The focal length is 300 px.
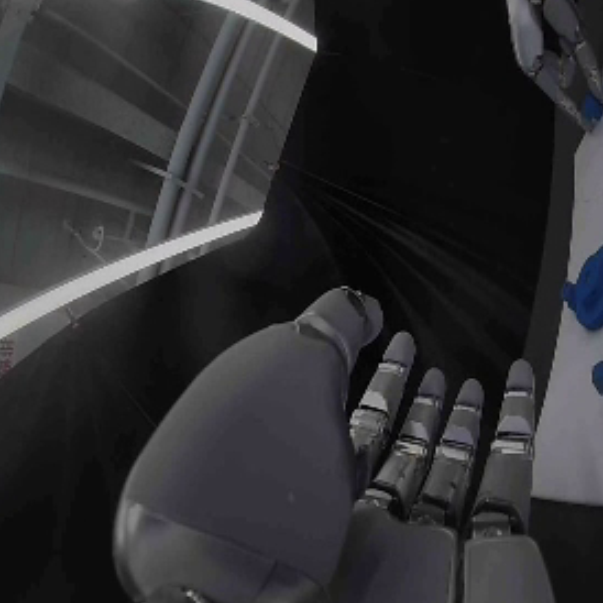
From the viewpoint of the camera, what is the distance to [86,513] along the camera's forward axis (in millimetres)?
480

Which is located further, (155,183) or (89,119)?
(155,183)

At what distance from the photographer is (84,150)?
1.944 metres

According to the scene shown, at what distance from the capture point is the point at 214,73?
2.394 m

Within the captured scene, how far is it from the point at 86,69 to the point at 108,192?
88.7 centimetres

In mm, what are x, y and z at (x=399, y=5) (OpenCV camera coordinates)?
(465, -1140, 1146)

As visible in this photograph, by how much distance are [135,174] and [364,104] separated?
2113 millimetres

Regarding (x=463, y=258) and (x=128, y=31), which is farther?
(x=128, y=31)

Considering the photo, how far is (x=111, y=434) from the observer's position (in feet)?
2.061

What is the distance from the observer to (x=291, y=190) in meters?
1.576

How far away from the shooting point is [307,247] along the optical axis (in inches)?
52.47

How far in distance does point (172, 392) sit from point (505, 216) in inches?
53.18

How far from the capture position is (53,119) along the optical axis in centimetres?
162.0

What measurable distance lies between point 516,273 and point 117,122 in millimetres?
2625

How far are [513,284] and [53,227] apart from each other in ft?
10.214

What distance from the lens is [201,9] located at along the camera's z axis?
2.265 m

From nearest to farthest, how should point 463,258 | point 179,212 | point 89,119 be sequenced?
point 463,258, point 89,119, point 179,212

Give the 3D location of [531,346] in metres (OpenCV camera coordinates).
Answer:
(0.242, 0.035, 0.262)

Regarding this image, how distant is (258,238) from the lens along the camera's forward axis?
55.73 inches

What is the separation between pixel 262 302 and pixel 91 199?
83.08 inches

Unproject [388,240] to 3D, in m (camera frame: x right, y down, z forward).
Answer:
(0.379, -0.213, 1.280)

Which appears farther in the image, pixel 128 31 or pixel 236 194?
pixel 236 194

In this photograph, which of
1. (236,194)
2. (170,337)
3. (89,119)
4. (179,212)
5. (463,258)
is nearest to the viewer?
(170,337)
